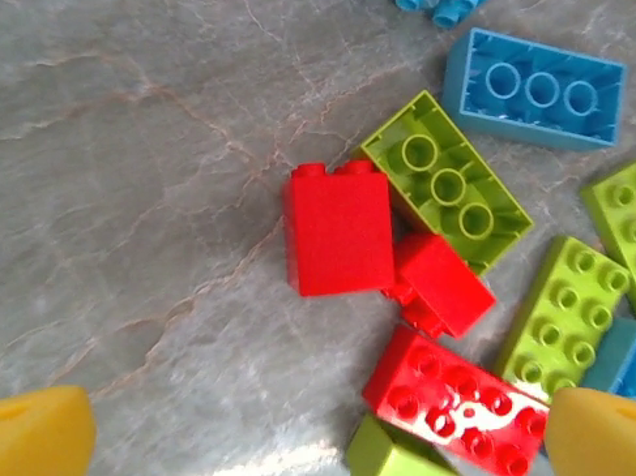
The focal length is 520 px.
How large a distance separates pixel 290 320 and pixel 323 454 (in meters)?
0.05

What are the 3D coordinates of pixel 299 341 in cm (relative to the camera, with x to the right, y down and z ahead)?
(-0.7, 3.9, 19.5)

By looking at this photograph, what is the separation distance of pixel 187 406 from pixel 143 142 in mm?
97

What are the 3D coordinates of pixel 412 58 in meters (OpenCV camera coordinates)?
(0.037, -0.071, 0.201)

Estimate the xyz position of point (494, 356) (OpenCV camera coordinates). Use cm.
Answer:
(7.1, 4.8, 20.9)

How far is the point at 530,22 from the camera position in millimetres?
209

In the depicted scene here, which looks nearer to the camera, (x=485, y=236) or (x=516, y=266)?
(x=485, y=236)

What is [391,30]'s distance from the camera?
0.652 ft

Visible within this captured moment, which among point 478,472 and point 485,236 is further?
point 478,472

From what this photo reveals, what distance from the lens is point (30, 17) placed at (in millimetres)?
176

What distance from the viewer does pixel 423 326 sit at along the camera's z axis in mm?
177

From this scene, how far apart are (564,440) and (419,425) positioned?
99 mm

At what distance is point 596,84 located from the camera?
0.644 feet

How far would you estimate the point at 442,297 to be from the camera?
6.77 inches

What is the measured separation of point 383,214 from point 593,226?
4.20 inches

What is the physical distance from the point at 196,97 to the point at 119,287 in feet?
0.24

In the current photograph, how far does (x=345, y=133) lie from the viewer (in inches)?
7.74

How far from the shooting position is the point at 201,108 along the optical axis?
0.613ft

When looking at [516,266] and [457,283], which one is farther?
[516,266]

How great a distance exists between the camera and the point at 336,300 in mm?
197

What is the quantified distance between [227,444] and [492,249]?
12.1 centimetres
